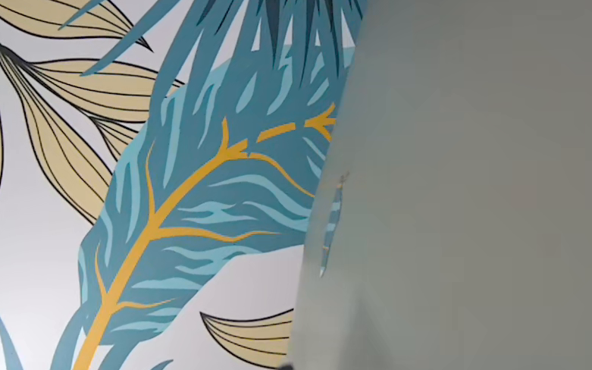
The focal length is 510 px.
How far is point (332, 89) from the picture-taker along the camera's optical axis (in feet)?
1.602

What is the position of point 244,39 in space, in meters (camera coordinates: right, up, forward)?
(-0.047, 0.132, 0.485)

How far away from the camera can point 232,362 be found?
55.3 centimetres

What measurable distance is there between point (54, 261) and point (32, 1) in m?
0.232

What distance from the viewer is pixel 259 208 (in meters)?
0.518

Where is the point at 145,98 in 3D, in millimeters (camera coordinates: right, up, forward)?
(-141, 81, 503)

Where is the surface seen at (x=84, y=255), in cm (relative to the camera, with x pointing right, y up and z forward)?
(-20.0, -5.8, 53.9)

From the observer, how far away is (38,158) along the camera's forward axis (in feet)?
1.711

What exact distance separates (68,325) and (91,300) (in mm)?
32

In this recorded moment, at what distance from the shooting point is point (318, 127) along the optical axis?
1.630 feet

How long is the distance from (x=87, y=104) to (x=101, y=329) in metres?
0.206

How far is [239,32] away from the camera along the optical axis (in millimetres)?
484

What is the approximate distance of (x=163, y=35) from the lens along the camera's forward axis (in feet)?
1.605

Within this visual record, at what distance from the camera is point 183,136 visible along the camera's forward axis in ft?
1.666

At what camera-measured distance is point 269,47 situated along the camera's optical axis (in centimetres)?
48.4
